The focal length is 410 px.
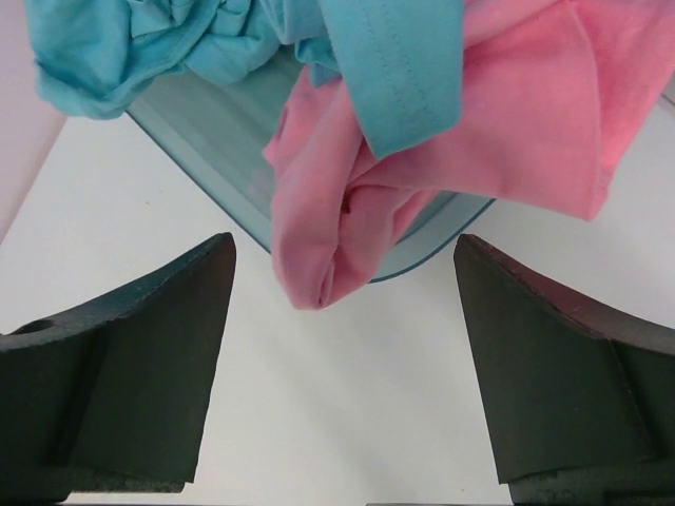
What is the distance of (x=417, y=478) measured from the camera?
27.6 centimetres

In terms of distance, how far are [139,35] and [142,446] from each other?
0.748ft

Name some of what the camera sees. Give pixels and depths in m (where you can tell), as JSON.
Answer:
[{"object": "crumpled teal t-shirt", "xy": [137, 42], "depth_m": 0.233}, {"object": "light pink cloth t-shirt", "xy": [506, 116]}, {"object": "translucent teal plastic tub", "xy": [211, 137], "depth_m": 0.266}]

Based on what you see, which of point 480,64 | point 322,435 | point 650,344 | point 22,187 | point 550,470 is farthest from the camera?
point 22,187

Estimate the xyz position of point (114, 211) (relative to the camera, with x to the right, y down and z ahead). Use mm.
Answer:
(-226, -44, 405)

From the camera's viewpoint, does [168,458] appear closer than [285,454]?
Yes

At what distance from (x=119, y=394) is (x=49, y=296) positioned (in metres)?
0.451

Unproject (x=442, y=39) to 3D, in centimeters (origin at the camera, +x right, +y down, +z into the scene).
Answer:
(2.6, -5.7, 10.8)

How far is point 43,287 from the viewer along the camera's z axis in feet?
1.456

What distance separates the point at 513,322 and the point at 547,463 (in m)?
0.033

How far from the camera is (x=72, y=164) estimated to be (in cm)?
42.2

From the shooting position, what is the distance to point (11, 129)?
1.135ft

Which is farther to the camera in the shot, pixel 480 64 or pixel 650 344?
pixel 480 64

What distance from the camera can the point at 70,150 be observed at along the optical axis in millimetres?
418

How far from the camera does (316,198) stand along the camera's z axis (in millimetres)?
133

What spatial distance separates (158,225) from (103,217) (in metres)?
0.076

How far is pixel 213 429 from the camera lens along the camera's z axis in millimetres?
344

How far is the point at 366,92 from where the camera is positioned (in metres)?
0.115
